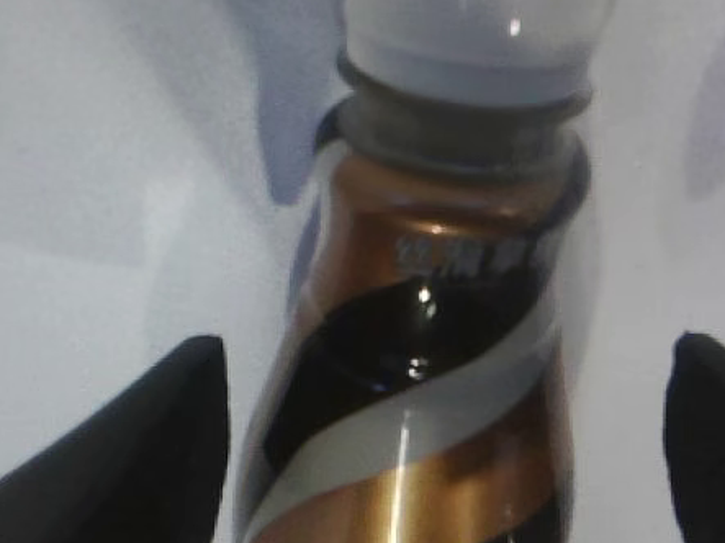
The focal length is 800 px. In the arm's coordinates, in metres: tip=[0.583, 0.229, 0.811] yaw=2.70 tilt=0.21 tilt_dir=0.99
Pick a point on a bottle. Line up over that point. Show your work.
Bottle: pixel (408, 462)
Going straight down, the gripper lands at: (449, 393)
Error right in the image ≈ -0.005 m
Error up in the image ≈ 0.004 m
Image right, in the arm's axes = (cos(yaw), sin(yaw)) = (cos(2.70), sin(2.70)) = (-0.904, 0.427)
Image up, in the arm's axes = (-sin(yaw), cos(yaw)) = (-0.427, -0.904)
Move = error right × image right + error up × image up = -0.005 × (-0.904, 0.427) + 0.004 × (-0.427, -0.904) = (0.003, -0.006) m
Goal = tip + move = (0.583, 0.229) + (0.003, -0.006) = (0.586, 0.223) m
Length of the move = √(0.003² + (-0.006)²) = 0.007 m
Lined up already (within 0.02 m)? 0.007 < 0.02, so yes
